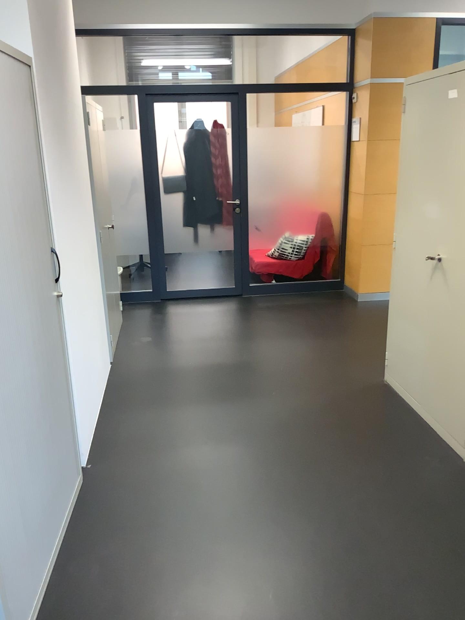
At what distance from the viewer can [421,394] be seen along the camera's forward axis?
296 centimetres

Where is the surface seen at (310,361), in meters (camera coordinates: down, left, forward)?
(0.43, -0.59, 3.86)

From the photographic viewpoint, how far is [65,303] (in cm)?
229

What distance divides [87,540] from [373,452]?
145cm

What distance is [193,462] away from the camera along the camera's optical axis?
2639 millimetres

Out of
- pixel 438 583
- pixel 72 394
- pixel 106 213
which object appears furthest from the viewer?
pixel 106 213

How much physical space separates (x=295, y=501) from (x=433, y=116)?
204 centimetres

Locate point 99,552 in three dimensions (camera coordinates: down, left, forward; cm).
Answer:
(99, 53, 205)

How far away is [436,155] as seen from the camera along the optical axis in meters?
2.70

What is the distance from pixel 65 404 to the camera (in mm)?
2193

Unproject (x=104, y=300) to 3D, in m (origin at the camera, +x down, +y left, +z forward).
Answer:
(-0.02, 0.91, 3.69)

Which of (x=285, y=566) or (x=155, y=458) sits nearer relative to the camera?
(x=285, y=566)

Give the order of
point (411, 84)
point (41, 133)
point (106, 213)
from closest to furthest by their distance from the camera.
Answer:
point (41, 133) < point (411, 84) < point (106, 213)

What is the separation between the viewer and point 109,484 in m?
2.47

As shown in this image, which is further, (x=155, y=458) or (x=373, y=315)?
(x=373, y=315)

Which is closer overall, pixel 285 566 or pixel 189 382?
pixel 285 566

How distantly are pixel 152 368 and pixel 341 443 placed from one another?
159cm

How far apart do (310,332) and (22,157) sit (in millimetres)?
3103

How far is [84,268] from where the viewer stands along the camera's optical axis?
306cm

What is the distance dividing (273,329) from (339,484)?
7.21 ft

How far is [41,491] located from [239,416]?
142cm

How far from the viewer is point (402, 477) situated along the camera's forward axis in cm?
246

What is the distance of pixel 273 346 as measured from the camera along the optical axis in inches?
163
